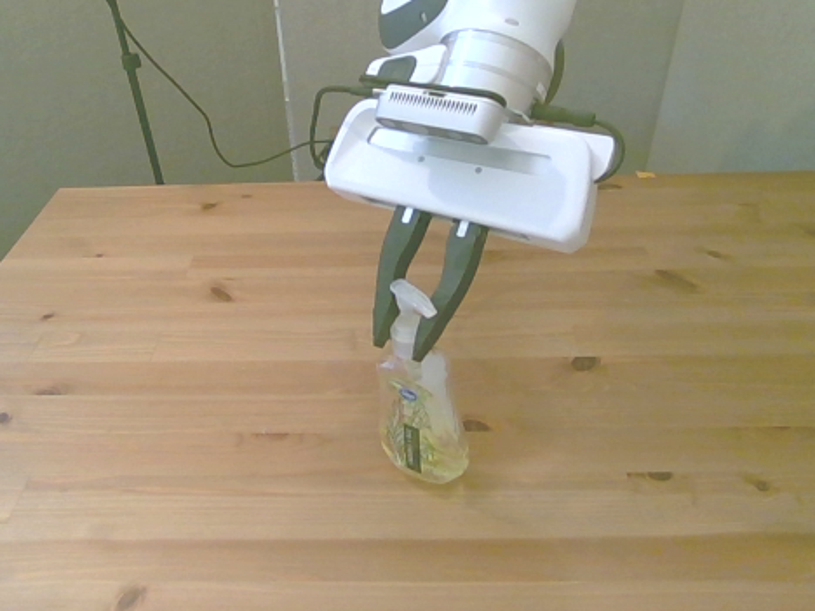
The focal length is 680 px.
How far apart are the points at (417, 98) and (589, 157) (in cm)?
13.2
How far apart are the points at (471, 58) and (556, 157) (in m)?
0.090
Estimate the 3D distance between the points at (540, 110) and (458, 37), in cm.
7.7
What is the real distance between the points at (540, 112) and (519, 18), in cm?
6.6
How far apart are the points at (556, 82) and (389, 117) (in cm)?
17.9
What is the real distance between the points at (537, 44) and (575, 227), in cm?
13.3
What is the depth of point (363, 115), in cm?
52.2
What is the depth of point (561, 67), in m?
0.602
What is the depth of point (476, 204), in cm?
46.2
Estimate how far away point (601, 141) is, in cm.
45.1
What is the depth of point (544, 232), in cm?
43.7
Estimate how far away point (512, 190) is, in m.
0.453
